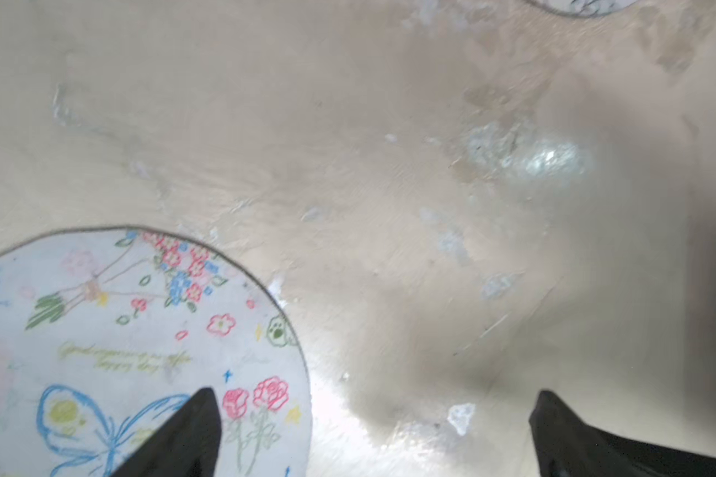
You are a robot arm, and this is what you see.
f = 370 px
Operator: how far is the blue butterfly at (80,434) off the gripper line vertically in the hand cam
A rough figure will do.
Robot: Viewed through the wrist-mounted camera, the blue butterfly at (80,434) is displaced vertically from the gripper's boresight by 6 cm down.
Operator: What is the distance between the camera and the blue butterfly at (80,434)? A rough figure will do.
Robot: Relative to the camera, the blue butterfly at (80,434) sits at a depth of 15 cm.
Operator: Which side of the fingers is the blue butterfly at (80,434) on, and how far over? A rough figure will do.
Robot: The arm's lateral step to align the jaws with the blue butterfly at (80,434) is 13 cm to the left.
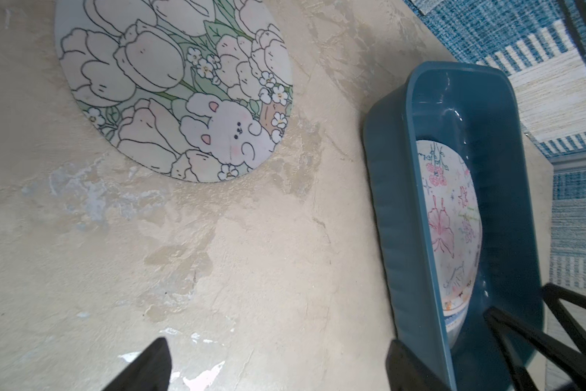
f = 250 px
Operator: how far is the bunny at (235,138) off the gripper line vertically in the hand cam
A rough figure will do.
Robot: Viewed through the wrist-mounted camera, the bunny at (235,138) is displaced vertically from the gripper's boresight by 4 cm up.
Operator: What is the distance between the camera and the white coaster at (178,67)? A rough figure will do.
Robot: Relative to the camera, the white coaster at (178,67) sits at a depth of 19 cm.
Operator: Which side of the fingers is the bunny at (235,138) on, and how far over? A rough figure will do.
Robot: The arm's lateral step to align the jaws with the bunny at (235,138) is 4 cm to the left.
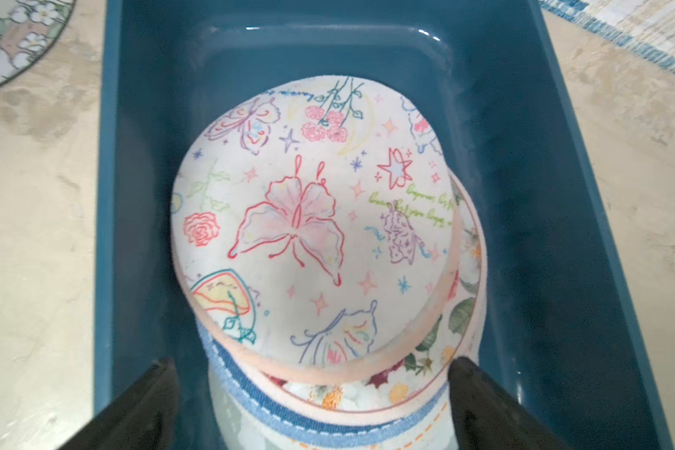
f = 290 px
Operator: What is the distance between the camera and the rose-and-butterfly coaster at (317,229)? A rough figure will do.
Robot: Relative to the camera, the rose-and-butterfly coaster at (317,229) sits at a depth of 17 cm.
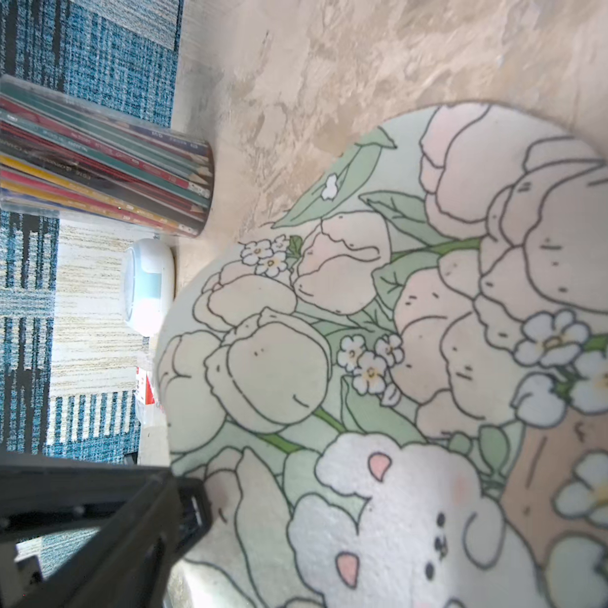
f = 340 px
Operator: What is the distance between the camera and the tulip-and-bunny coaster at (433,376)? A rough figure will do.
Robot: Relative to the camera, the tulip-and-bunny coaster at (433,376) sits at a depth of 10 cm.
